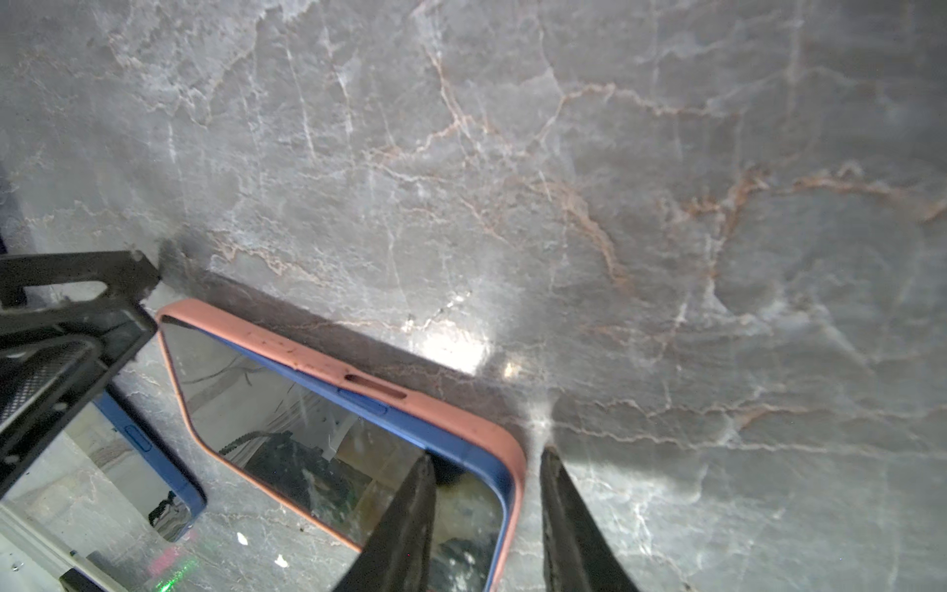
Operator: Along the approach vector, what's the offset from the TCP to the pink phone case near (307,353)?
(A) 3.2 cm
(B) 2.1 cm
Robot: A
Operator: To center the gripper on the pink phone case near (307,353), go left or right?
(A) left
(B) right
Robot: A
Operator: gripper cam: up or down to line up with the pink phone case near (307,353)?
(A) up
(B) down
Robot: A
